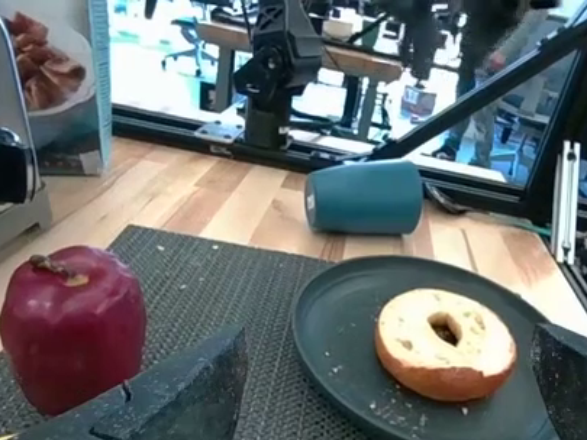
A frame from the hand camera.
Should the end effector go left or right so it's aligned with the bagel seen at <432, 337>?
Right
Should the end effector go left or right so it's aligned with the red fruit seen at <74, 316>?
Left
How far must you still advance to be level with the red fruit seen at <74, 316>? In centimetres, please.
8.6 centimetres
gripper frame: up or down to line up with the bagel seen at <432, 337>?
Down
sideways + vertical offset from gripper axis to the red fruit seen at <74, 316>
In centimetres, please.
13.0 centimetres left / 3.5 centimetres down
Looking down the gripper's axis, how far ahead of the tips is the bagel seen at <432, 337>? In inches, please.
6.9 inches
